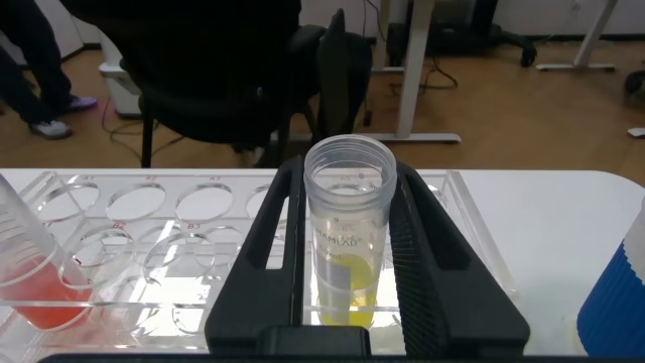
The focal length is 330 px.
**From the camera, how far is the spot at (31, 261), in inches? No need to be exact.**
5 inches

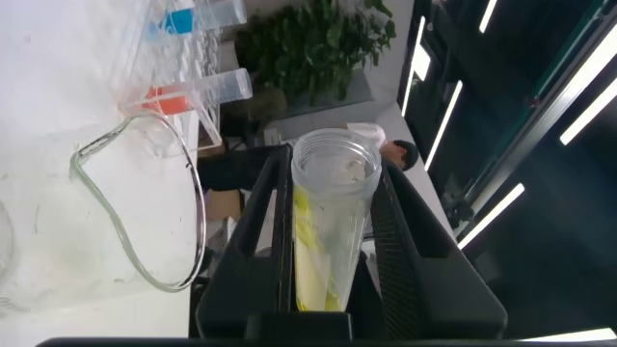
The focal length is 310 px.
**From the camera, how far is the spot at (419, 100), in inches? No need to be exact.**
225 inches

